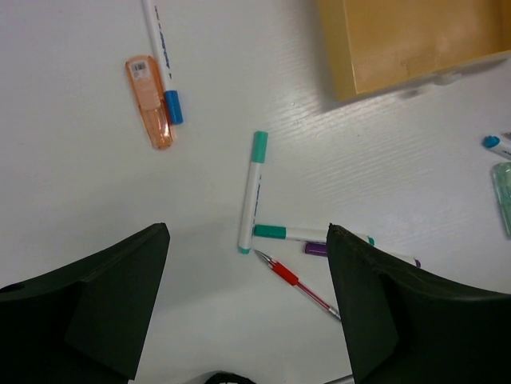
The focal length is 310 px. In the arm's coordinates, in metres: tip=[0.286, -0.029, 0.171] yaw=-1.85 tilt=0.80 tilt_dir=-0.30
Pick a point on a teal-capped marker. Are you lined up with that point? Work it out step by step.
Teal-capped marker: at (259, 144)
Where the gripper would land if lowered straight down: (247, 199)
Error right in the image ≈ 0.013 m
Error up in the image ≈ 0.054 m
Image right, in the arm's axes = (cos(yaw), sin(yaw)) = (cos(-1.85), sin(-1.85)) = (-0.276, -0.961)
Image up, in the arm's axes = (-sin(yaw), cos(yaw)) = (0.961, -0.276)
Move = error right · image right + error up · image up = 0.013 · (-0.276, -0.961) + 0.054 · (0.961, -0.276) = (0.048, -0.027) m
New position = tip + move = (0.286, -0.029) + (0.048, -0.027) = (0.334, -0.056) m
Distance to move = √(0.048² + (-0.027)²) = 0.055 m
Lined up (within 0.02 m)? 0.055 ≥ 0.02, so no
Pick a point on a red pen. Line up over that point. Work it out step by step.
Red pen: at (291, 279)
Where the gripper would land if lowered straight down: (247, 199)
Error right in the image ≈ 0.045 m
Error up in the image ≈ -0.083 m
Image right, in the arm's axes = (cos(yaw), sin(yaw)) = (cos(-1.85), sin(-1.85)) = (-0.276, -0.961)
Image up, in the arm's axes = (-sin(yaw), cos(yaw)) = (0.961, -0.276)
Move = error right · image right + error up · image up = 0.045 · (-0.276, -0.961) + (-0.083) · (0.961, -0.276) = (-0.092, -0.020) m
New position = tip + move = (0.286, -0.029) + (-0.092, -0.020) = (0.194, -0.049) m
Distance to move = √((-0.092)² + (-0.020)²) = 0.094 m
Lined up to begin with (within 0.02 m)? 0.094 ≥ 0.02, so no
